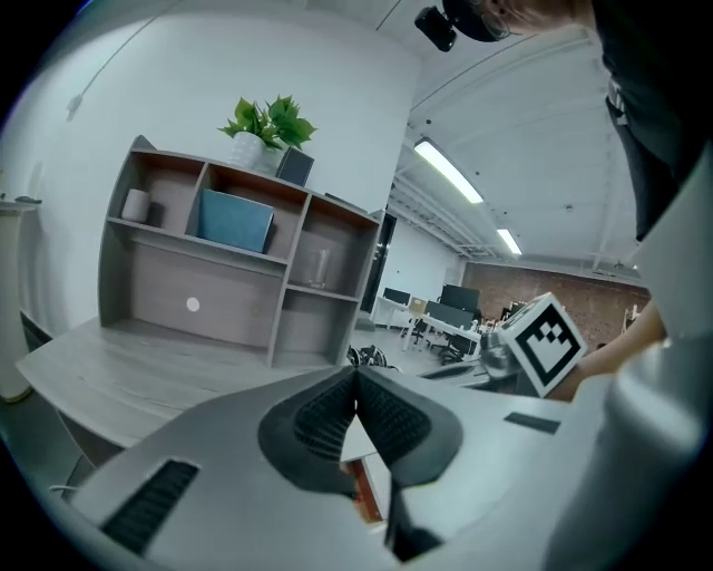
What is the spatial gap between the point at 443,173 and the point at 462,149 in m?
0.492

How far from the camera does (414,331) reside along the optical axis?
136.76 inches

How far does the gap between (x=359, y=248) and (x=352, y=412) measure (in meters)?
0.585

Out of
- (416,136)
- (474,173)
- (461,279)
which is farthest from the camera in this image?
(461,279)

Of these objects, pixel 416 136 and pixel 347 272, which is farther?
pixel 416 136

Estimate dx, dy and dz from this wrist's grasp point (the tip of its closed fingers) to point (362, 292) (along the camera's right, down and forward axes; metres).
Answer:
(0.021, -0.026, 0.460)

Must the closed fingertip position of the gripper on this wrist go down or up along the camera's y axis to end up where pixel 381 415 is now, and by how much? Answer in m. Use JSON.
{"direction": "down", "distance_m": 0.018}

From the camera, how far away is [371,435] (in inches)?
3.28

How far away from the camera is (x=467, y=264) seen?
4.985 metres

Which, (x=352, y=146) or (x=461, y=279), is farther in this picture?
(x=461, y=279)

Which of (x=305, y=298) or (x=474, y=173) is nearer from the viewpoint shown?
(x=305, y=298)

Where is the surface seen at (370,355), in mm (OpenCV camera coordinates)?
(156, 680, 1540)

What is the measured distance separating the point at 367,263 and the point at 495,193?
9.465ft

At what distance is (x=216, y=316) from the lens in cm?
48.9

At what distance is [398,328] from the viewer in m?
4.124

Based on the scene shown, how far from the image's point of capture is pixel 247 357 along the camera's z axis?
1.565ft

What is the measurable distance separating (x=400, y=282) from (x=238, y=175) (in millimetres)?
3910

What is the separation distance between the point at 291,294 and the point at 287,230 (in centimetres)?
23.2

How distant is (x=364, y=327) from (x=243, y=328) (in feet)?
10.055

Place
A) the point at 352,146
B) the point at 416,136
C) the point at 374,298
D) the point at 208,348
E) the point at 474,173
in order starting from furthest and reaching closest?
the point at 374,298 > the point at 474,173 > the point at 416,136 > the point at 352,146 > the point at 208,348

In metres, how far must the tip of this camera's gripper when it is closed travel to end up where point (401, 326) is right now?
4.291

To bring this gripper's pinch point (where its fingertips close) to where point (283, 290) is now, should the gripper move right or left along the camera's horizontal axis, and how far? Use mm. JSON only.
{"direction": "left", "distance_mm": 208}

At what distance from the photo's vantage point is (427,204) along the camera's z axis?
283.6cm

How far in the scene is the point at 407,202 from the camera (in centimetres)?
327.5

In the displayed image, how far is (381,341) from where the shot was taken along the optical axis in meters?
3.087

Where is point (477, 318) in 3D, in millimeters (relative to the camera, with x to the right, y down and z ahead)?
(1815, 498, 2130)

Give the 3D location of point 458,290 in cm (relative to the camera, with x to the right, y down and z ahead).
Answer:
(158.0, 8.9, 230.9)
